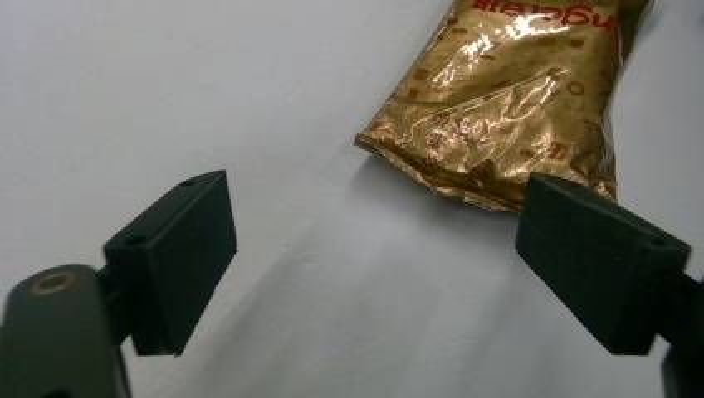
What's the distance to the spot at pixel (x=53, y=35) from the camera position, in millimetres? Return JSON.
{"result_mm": 189}
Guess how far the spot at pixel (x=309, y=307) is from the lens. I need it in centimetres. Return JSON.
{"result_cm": 12.1}
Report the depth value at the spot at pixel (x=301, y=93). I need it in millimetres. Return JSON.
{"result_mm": 170}
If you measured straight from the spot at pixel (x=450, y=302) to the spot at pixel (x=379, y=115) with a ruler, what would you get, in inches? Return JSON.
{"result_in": 2.9}
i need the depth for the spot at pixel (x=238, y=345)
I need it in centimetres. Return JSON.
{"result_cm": 11.4}
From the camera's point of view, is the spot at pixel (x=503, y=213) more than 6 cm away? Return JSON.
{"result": true}
